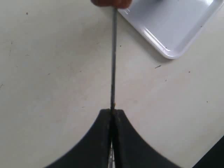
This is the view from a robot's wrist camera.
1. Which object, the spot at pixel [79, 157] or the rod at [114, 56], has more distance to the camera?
The rod at [114, 56], by depth.
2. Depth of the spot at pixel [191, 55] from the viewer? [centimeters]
About 34.8 centimeters.
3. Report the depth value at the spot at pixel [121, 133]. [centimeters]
About 8.5 centimeters.
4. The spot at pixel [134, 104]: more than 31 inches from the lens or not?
no
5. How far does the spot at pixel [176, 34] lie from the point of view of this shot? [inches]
Roughly 13.3 inches from the viewpoint.
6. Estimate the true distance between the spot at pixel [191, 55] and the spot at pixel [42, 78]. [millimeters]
My estimate is 285 millimeters.
